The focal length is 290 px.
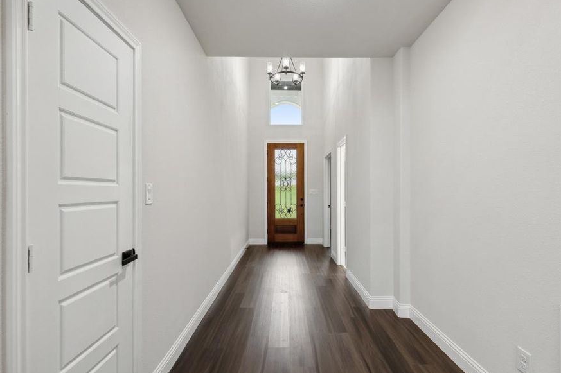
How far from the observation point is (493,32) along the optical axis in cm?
165

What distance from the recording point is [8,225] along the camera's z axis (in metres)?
0.84

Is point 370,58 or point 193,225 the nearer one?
point 193,225

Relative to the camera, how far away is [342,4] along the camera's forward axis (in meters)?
2.05

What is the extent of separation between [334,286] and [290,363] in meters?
1.73

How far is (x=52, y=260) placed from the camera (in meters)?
0.99

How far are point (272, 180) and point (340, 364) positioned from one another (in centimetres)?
475

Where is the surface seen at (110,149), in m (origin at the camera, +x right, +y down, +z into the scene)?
(-0.77, -0.17, 1.31)

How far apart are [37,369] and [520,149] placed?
223 cm

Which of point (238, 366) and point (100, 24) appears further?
point (238, 366)

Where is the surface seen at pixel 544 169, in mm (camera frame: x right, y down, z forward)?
(1240, -81, 1335)

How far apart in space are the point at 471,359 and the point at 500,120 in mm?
1506

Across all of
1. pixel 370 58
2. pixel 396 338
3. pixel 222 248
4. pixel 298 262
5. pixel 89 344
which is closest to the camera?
pixel 89 344

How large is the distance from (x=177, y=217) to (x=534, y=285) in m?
2.13

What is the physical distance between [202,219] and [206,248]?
1.11ft

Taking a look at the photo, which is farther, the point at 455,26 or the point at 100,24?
the point at 455,26

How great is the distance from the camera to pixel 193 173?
2477 mm

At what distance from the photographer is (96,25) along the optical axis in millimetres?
1208

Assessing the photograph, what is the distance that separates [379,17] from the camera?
221cm

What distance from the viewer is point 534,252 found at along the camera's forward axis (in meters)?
1.39

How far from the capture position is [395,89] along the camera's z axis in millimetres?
2894

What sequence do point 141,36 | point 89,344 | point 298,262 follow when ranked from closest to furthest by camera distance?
point 89,344, point 141,36, point 298,262

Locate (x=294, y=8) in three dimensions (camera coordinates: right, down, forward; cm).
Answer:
(10, -130, 208)
